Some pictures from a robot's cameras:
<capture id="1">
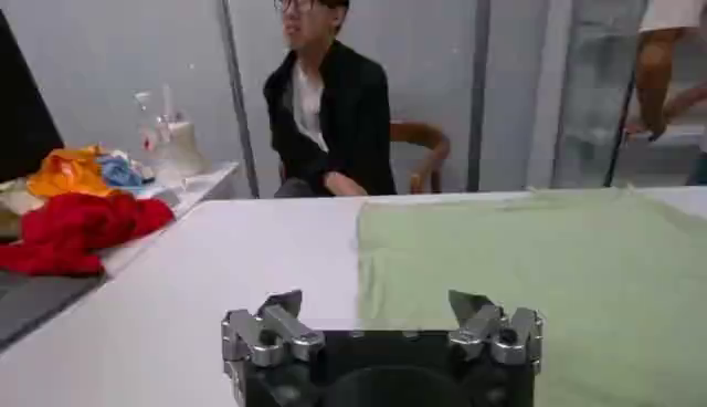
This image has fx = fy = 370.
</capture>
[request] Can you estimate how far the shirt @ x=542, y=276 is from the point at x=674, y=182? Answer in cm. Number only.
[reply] 117
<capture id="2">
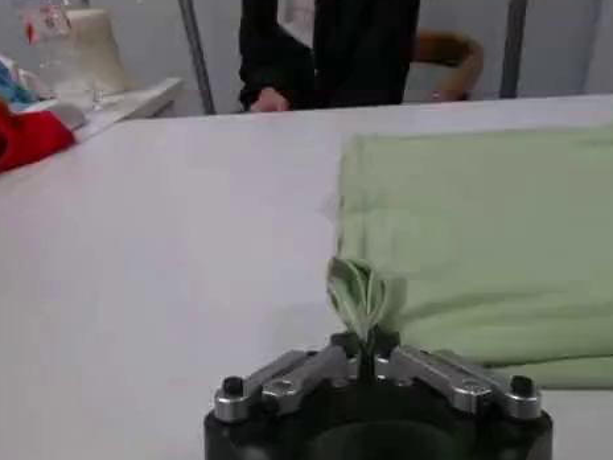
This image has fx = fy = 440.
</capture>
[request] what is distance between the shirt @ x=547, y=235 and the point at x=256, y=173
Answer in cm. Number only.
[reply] 27
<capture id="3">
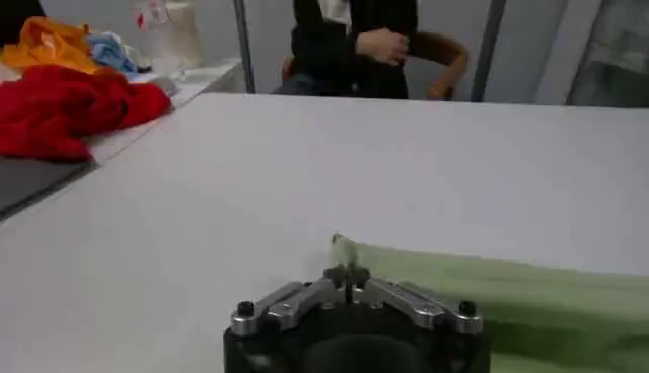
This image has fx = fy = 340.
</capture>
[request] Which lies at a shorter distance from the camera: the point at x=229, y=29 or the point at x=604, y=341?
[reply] point at x=604, y=341
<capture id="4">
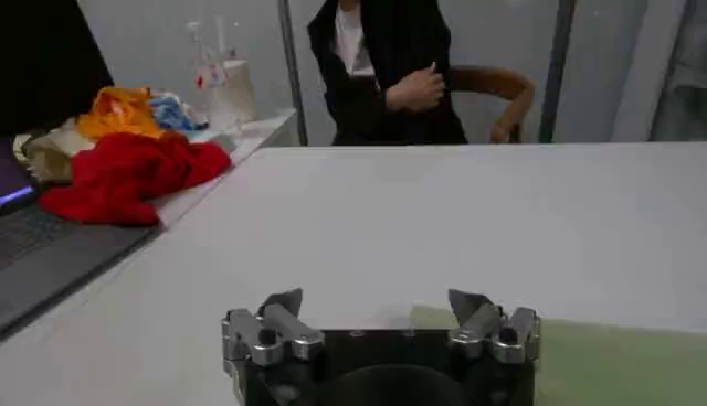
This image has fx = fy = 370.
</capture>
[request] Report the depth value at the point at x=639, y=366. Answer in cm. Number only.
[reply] 25
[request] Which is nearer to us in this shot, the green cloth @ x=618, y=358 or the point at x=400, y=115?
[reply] green cloth @ x=618, y=358
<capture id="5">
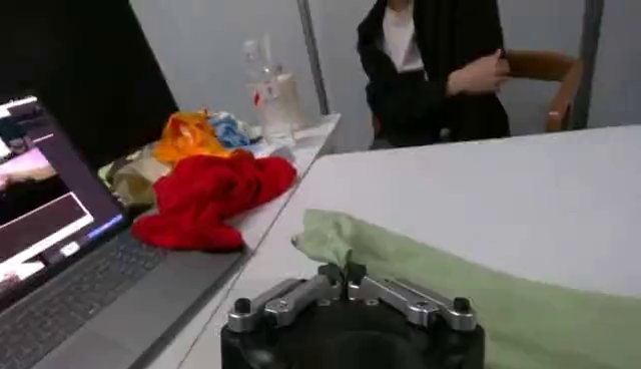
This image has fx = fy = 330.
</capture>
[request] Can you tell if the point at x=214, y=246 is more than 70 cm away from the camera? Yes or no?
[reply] No
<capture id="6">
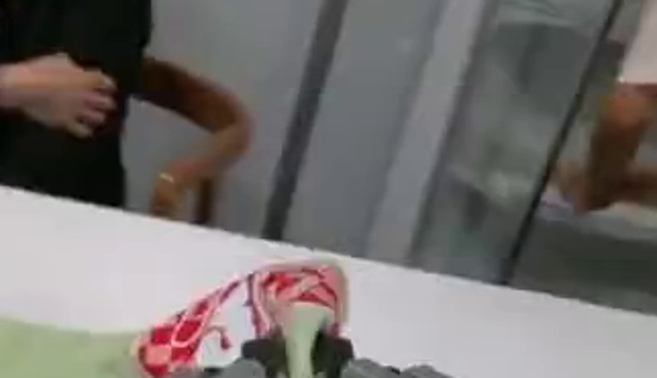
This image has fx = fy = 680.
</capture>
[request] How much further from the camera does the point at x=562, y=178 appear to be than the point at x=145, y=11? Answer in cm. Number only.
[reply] 23
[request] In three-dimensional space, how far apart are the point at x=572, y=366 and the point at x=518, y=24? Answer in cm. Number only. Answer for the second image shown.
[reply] 175
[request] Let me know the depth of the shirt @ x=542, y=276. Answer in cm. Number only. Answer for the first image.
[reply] 49
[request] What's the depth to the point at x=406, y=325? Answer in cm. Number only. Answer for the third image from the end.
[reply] 30
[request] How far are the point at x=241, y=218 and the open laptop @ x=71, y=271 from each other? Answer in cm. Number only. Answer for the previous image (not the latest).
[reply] 24
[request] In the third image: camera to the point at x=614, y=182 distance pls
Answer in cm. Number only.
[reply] 38
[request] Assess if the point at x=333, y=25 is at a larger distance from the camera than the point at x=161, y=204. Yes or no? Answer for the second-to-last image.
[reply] Yes
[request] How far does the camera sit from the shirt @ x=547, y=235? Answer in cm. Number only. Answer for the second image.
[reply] 27
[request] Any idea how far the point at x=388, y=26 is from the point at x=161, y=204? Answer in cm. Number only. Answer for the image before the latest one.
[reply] 86
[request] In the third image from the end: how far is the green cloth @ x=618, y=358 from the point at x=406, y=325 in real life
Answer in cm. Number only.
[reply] 15
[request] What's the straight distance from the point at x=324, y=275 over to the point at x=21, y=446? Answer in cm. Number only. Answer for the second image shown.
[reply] 17
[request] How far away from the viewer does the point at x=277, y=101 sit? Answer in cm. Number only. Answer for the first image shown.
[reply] 120
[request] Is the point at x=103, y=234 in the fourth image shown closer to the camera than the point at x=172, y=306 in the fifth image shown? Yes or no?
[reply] No
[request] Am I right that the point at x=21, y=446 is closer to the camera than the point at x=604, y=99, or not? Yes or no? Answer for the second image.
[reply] Yes
